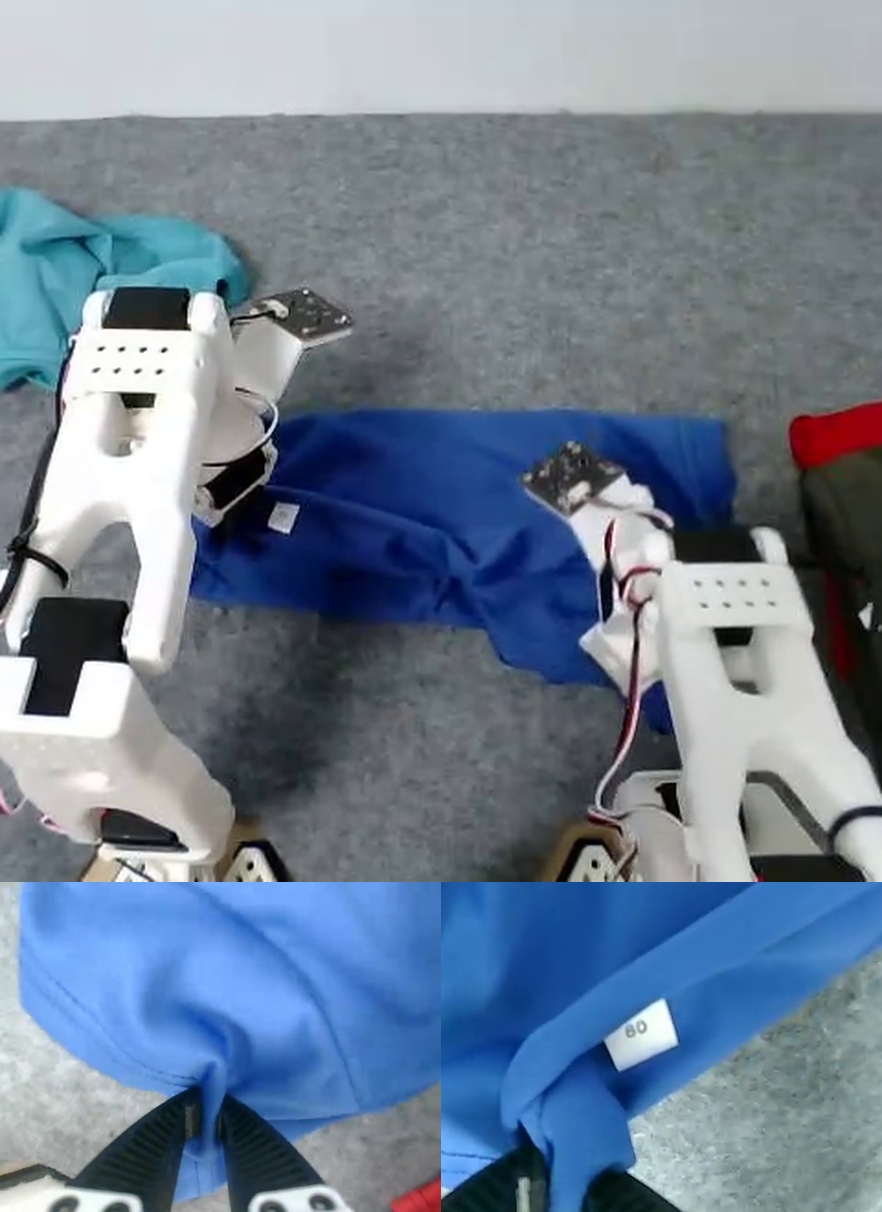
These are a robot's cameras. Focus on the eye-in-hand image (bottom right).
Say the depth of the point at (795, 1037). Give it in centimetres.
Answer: Roughly 18.2 cm.
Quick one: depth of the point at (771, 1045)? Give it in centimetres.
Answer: Roughly 18.2 cm.
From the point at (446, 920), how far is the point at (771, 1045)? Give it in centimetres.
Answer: Roughly 10.2 cm.
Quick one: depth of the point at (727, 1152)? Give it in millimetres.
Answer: Roughly 200 mm.
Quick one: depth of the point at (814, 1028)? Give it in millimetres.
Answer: Roughly 182 mm.
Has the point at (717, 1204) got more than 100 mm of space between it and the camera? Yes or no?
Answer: Yes.
